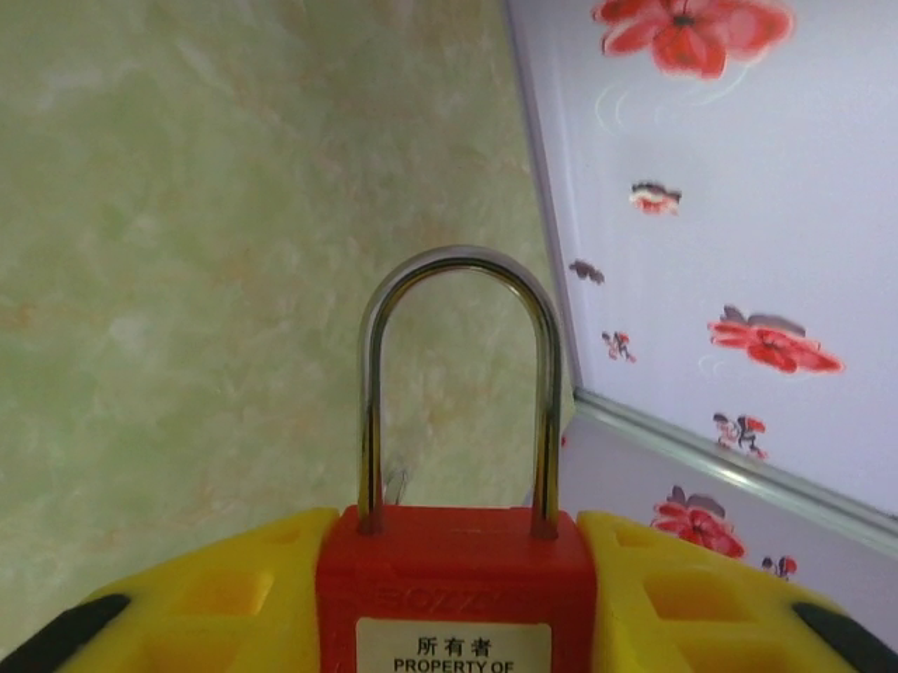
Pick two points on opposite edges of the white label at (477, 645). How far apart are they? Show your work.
True span ≈ 2.6 cm
Edge pixels: (357, 645), (550, 645)
Span in the image = 550 - 357 = 193 px
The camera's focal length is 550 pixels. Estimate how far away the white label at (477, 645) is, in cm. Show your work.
Distance = focal length * true span / span in the image = 550 * 2.6 / 193 = 7.4 cm
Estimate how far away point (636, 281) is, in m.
0.579
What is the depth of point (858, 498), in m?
0.674
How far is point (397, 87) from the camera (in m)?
0.319
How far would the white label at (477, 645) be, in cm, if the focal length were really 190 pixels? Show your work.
Distance = focal length * true span / span in the image = 190 * 2.6 / 193 = 2.6 cm
